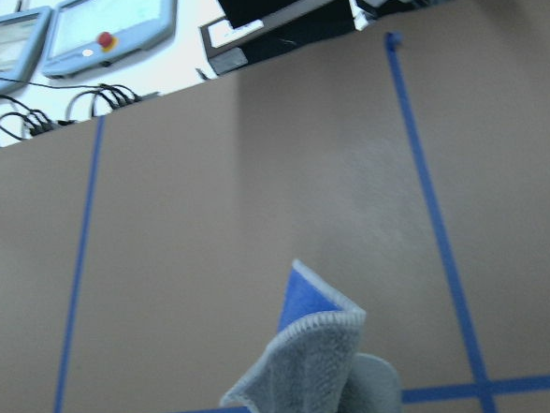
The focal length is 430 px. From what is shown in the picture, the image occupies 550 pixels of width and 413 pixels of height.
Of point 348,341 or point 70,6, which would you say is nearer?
point 348,341

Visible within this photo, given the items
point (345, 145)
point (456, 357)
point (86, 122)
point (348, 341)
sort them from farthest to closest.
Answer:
point (86, 122) > point (345, 145) > point (456, 357) > point (348, 341)

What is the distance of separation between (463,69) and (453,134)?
80 millimetres

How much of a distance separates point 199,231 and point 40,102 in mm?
591

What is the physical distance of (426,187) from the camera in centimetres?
40.6

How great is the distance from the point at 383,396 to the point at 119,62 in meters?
0.816

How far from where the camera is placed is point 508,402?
0.312 meters

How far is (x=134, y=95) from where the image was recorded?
2.315 feet

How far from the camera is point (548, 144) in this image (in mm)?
385

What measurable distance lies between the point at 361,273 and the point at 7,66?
2.987 ft

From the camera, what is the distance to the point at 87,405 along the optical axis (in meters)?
0.426

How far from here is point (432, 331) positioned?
0.350m

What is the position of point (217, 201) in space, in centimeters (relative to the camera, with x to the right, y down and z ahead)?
(-6.4, -0.5, 48.2)

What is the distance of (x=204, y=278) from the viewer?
444 mm

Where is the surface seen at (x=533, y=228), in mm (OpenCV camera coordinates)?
(215, 19, 358)

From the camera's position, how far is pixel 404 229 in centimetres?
39.5

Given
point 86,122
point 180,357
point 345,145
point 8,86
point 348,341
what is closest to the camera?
point 348,341

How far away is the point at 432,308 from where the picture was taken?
1.173 ft

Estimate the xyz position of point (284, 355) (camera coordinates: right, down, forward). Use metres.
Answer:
(0.004, 0.056, 0.162)

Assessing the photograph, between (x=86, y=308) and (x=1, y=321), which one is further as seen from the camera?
(x=1, y=321)

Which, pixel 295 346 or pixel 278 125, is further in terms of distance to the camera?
pixel 278 125

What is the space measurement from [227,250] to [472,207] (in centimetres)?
23.9

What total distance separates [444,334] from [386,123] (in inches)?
8.62
